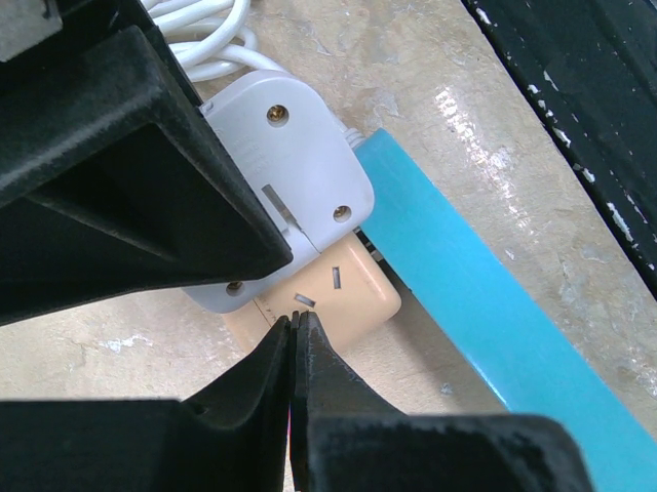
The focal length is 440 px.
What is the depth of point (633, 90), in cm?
19.3
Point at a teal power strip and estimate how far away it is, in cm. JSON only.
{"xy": [538, 374], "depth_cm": 14.8}
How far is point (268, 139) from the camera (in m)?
0.12
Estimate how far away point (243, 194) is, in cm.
9.5
